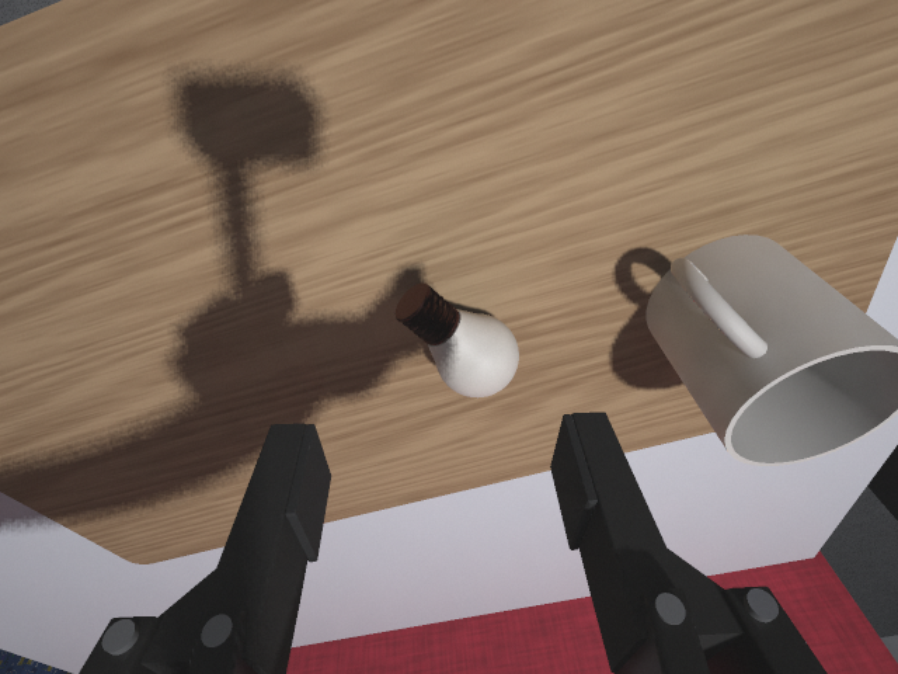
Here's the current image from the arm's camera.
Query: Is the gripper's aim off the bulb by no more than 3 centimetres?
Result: No.
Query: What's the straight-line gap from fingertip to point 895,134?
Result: Approx. 28.9 centimetres.
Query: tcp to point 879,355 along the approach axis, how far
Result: Approx. 8.9 centimetres.
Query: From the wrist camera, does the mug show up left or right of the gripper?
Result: Right.
